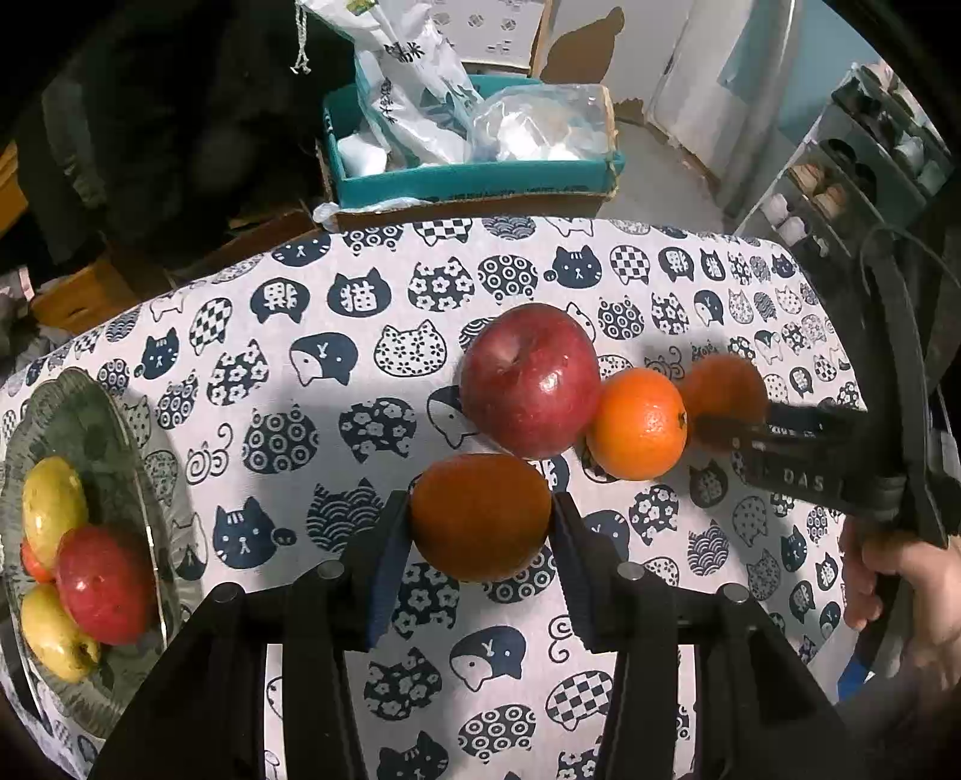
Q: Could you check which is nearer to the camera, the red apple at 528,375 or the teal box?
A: The red apple
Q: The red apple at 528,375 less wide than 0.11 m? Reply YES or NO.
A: YES
